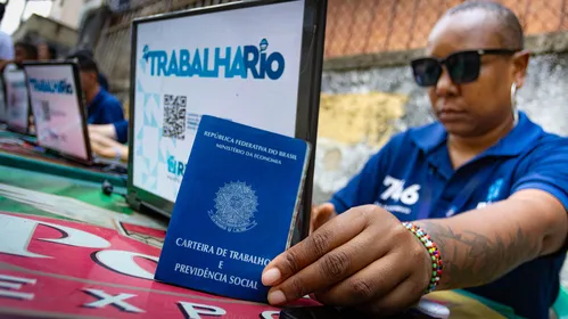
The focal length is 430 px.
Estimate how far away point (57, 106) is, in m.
1.487
